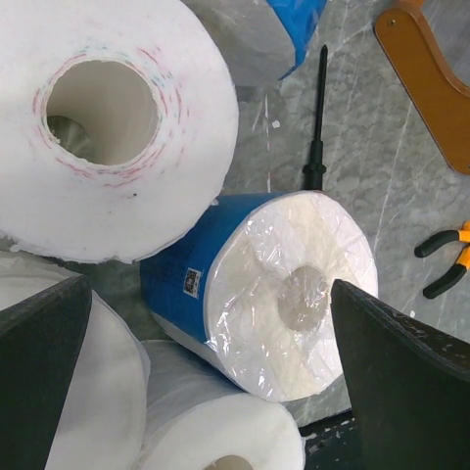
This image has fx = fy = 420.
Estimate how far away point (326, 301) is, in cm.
22.7
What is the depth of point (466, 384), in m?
0.067
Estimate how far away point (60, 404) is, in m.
0.124
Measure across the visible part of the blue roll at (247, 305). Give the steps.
Real size ≈ 12.0 cm
Opposite edges: (178, 342), (368, 244)
Apparent size = √((368 - 178)² + (342 - 244)²) = 214 px
